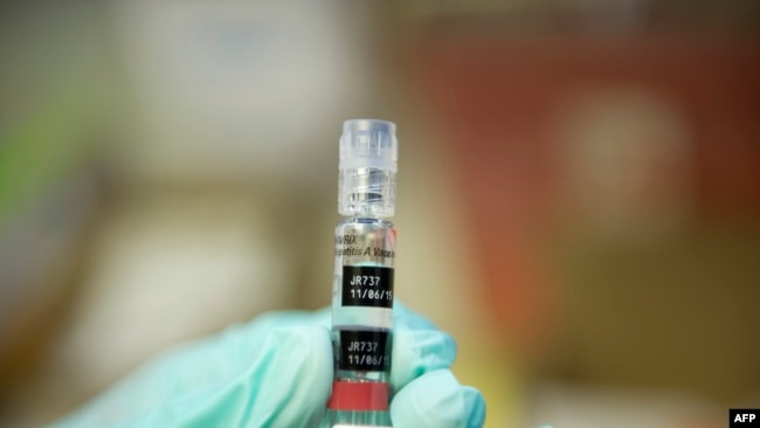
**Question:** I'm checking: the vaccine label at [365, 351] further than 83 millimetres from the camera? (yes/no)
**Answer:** Yes

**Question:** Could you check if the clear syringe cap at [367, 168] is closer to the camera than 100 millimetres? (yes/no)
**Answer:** No

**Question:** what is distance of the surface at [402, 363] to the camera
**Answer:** Around 182 millimetres

